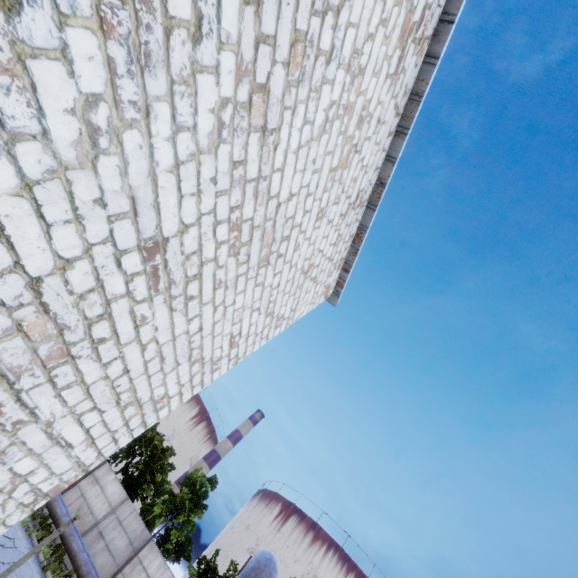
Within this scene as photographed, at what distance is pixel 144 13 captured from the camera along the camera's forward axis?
7.16 feet

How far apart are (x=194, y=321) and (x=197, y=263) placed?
1.20 meters

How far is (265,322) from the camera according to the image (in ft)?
22.9

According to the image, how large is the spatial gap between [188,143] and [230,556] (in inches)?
3698

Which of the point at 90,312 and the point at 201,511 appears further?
the point at 201,511

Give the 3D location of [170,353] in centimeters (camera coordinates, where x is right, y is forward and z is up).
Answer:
(-198, 481, -108)

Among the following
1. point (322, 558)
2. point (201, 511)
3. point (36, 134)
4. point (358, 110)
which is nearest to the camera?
point (36, 134)

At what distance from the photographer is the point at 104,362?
384 centimetres

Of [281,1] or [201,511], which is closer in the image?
[281,1]

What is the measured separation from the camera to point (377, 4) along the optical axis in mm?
3873

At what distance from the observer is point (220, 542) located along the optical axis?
75625 mm

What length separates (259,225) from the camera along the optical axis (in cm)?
466

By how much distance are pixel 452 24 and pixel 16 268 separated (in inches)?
288

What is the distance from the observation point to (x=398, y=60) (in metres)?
4.96

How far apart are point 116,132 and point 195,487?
85.2 ft

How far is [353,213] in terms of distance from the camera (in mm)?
7188

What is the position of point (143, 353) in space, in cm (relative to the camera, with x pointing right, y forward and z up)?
(-218, 431, -96)

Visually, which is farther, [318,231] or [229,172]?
[318,231]

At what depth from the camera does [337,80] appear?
412 centimetres

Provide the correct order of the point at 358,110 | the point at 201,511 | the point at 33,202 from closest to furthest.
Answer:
the point at 33,202
the point at 358,110
the point at 201,511

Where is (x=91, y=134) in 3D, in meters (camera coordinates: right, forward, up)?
(-1.61, 2.36, 1.26)

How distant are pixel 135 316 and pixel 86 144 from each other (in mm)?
2143

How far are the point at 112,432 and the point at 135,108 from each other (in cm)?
489
